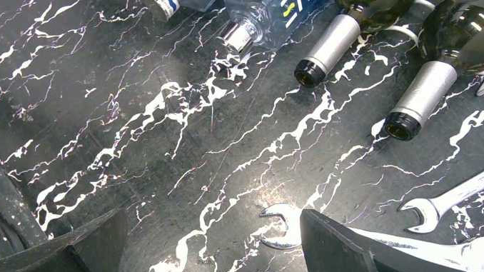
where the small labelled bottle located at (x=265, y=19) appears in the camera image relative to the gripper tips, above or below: above
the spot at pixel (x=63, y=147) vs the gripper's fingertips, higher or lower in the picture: higher
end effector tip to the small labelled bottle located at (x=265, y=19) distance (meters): 0.22
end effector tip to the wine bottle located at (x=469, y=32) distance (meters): 0.28
